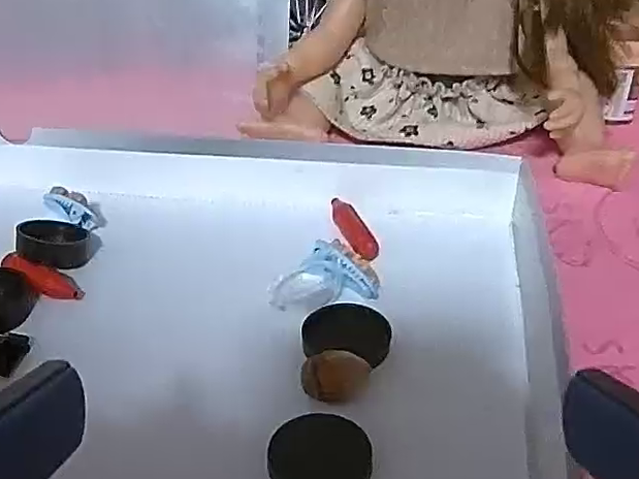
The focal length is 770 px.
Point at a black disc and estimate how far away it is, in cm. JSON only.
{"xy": [319, 456], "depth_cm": 23.6}
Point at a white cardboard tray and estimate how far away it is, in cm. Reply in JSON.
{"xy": [176, 340], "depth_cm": 29.2}
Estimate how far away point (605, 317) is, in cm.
30.7
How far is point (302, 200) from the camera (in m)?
0.373
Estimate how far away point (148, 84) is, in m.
0.452
